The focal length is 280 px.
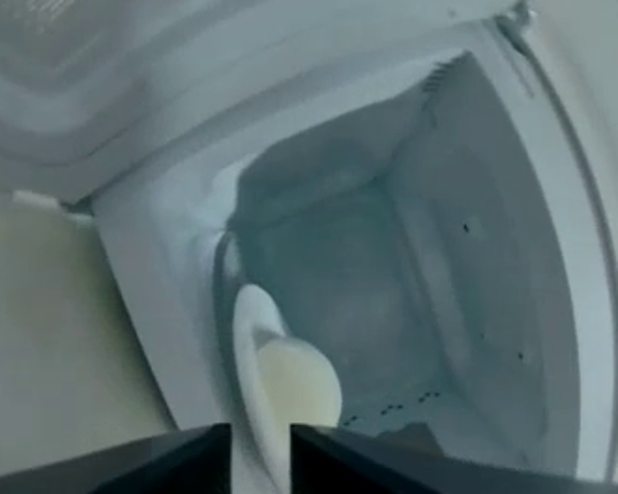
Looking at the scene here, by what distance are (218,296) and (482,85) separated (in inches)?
6.96

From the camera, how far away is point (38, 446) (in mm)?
61

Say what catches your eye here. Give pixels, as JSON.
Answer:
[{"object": "plate", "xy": [257, 354]}]

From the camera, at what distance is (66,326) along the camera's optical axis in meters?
0.100

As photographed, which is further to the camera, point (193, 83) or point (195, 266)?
point (195, 266)

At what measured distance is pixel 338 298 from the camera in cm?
34.9

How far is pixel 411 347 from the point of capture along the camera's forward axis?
13.48 inches

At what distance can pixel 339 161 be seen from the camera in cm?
27.3

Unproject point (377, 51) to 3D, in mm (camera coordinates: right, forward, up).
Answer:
(30, 108, 82)

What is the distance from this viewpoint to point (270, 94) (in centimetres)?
11.2

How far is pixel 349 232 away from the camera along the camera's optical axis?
360 mm

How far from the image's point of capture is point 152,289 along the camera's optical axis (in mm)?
130

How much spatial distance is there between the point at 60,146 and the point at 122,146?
0.086 feet

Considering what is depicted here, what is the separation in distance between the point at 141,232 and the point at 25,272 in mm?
59

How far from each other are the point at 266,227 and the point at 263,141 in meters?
0.227

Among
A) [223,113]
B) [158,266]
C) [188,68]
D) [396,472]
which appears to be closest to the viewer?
[396,472]

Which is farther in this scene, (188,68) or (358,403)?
(358,403)

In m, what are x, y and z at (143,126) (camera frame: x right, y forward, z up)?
(-0.066, 0.102, 0.052)
